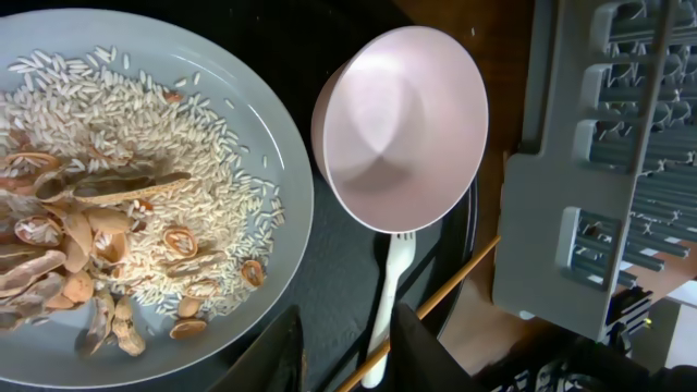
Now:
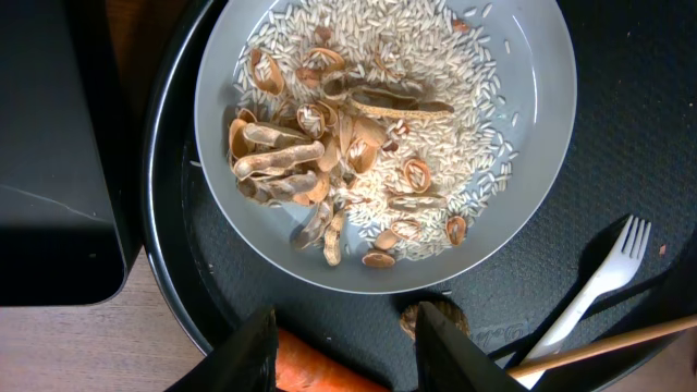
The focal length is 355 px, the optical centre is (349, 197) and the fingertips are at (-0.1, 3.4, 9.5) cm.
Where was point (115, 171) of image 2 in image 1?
out of view
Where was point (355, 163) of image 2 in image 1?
[108, 253]
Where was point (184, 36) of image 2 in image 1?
out of view
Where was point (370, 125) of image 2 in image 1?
[106, 215]
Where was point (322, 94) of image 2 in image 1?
[38, 199]
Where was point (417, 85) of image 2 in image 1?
[148, 162]
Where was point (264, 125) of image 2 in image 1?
out of view
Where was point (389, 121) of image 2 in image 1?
[127, 204]
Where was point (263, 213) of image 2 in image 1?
[26, 336]
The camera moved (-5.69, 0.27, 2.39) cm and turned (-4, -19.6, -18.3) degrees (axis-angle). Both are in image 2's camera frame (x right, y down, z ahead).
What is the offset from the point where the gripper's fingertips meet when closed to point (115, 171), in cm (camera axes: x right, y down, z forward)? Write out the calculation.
Match in image 1: out of view, so can't triangulate
Depth by eye ≈ 18.0 cm
Right of the camera = (x − centre x) × depth / focal length = (115 − 349) × 18.0 / 355 = -11.9 cm
Down from the camera = (y − centre y) × depth / focal length = (171 − 197) × 18.0 / 355 = -1.3 cm
Offset = (right, down, depth) − fingertips = (-11.9, -1.3, 18.0) − (-0.1, 3.4, 9.5) = (-11.8, -4.7, 8.5) cm
Between the fingers? no
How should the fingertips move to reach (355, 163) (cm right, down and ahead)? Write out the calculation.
Match in image 1: (108, 253)
Lens distortion: small
With the camera's turn undone = (108, 253) rotated by (4, 19.6, 18.3) degrees = (255, 173)
Disparity in x = 255 − 355 = -100 px
Pixels from centre = 255 − 349 = -94 px
Depth = (focal length × move right − pixels from centre × move ahead) / disparity = (355 × (-5.69) − (-94) × 2.39) / (-100) = (-2019.95 − (-224.66)) / (-100) = -1795.29 / (-100) = 18.0 cm
Right of the camera = (x − centre x) × depth / focal length = (355 − 349) × 18.0 / 355 = 0.3 cm
Down from the camera = (y − centre y) × depth / focal length = (163 − 197) × 18.0 / 355 = -1.7 cm
Offset = (right, down, depth) − fingertips = (0.3, -1.7, 18.0) − (-0.1, 3.4, 9.5) = (0.4, -5.1, 8.5) cm
Between the fingers? no
